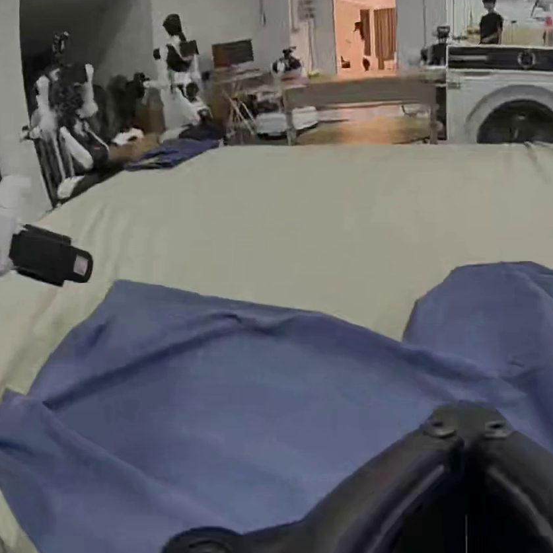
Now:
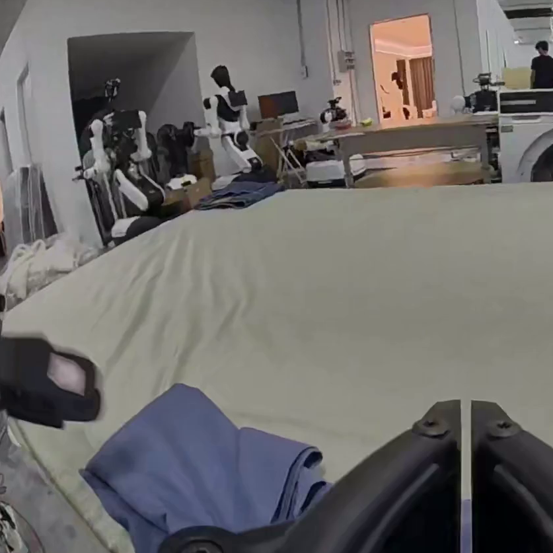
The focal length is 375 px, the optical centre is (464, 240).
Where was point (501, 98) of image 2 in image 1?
[450, 52]
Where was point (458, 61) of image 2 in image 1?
[422, 14]
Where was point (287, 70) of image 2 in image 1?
[244, 18]
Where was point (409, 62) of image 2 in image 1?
[373, 12]
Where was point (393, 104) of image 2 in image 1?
[353, 55]
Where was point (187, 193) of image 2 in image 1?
[132, 149]
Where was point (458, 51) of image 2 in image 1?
[423, 3]
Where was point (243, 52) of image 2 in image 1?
[199, 0]
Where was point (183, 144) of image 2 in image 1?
[133, 96]
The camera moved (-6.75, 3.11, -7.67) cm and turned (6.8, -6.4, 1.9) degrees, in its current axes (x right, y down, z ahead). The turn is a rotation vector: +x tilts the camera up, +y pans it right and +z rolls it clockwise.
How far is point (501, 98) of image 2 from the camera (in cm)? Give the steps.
Same point in image 1: (450, 52)
Lens distortion: too large to triangulate
Depth ≈ 139.8 cm
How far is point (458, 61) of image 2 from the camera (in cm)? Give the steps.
Same point in image 1: (422, 14)
Lens distortion: too large to triangulate
Depth ≈ 589.4 cm
